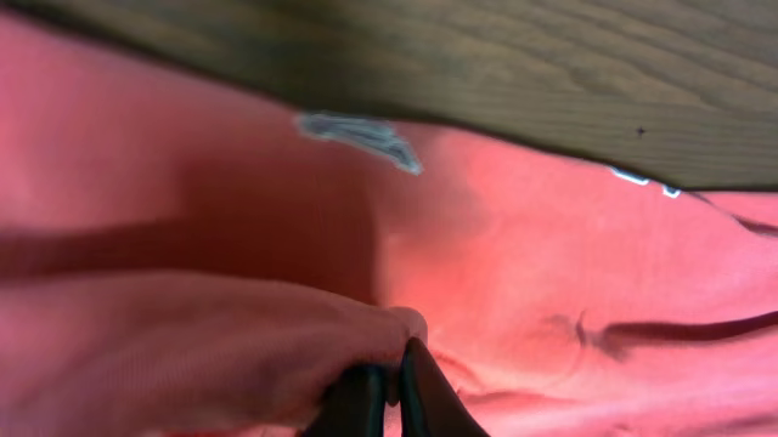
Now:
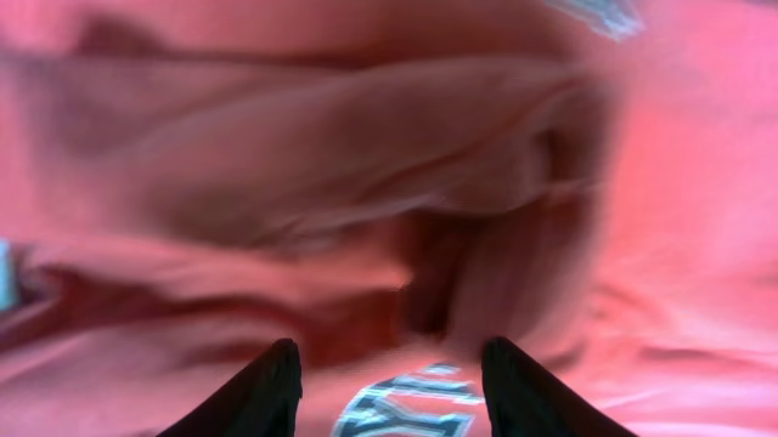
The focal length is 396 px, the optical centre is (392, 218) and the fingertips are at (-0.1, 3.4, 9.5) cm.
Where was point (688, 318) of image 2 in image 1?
[486, 370]
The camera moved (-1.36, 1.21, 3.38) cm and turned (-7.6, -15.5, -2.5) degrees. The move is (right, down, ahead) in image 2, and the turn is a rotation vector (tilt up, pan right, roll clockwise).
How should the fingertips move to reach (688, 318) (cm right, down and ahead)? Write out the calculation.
Same point in image 1: (486, 370)
Lens distortion: small
Without the rotation = (486, 370) rotated by (7.6, 15.5, 2.5) degrees = (597, 331)
Shift in x = 597 - 688 = -91 px
Pixels from centre = 597 - 392 = 205 px
Depth = (focal length × move right - pixels from centre × move ahead) / shift = (396 × (-1.36) - 205 × 3.38) / (-91) = (-538.56 - 692.9) / (-91) = -1231.46 / (-91) = 13.5 cm
Right of the camera ≈ 10.3 cm
Down from the camera ≈ 3.5 cm
Offset = (right, down, depth) - fingertips = (10.3, 3.5, 13.5) - (-0.1, 3.4, 9.5) = (10.4, 0.1, 4.0) cm
Between the fingers? no
